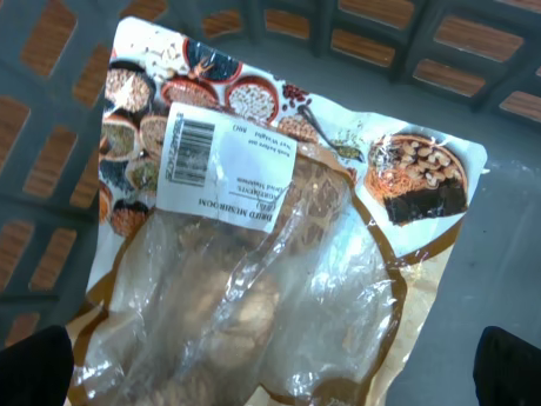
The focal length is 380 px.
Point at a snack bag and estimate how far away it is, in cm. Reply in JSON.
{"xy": [202, 328], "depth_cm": 14.2}
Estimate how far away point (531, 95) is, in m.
0.126
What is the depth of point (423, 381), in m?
0.157
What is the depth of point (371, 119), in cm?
14.8
